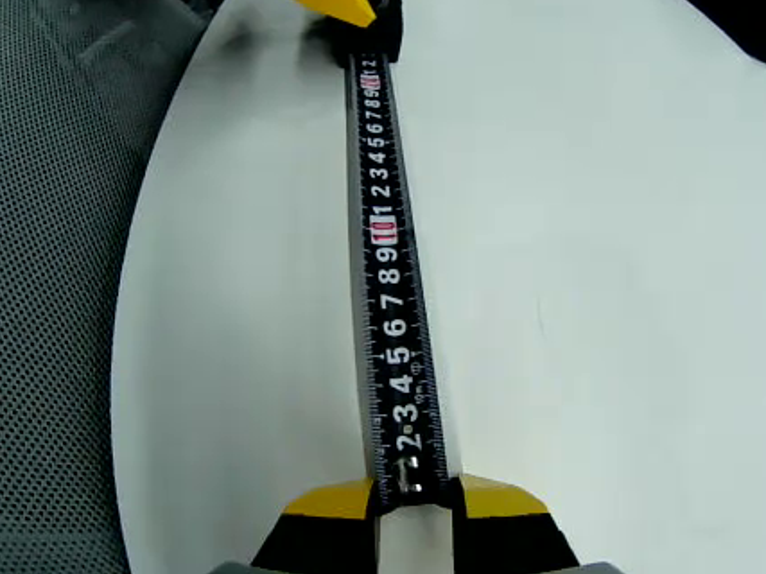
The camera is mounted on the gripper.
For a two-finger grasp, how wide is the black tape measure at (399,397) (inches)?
1 inch.
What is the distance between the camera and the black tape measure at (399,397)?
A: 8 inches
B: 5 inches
B
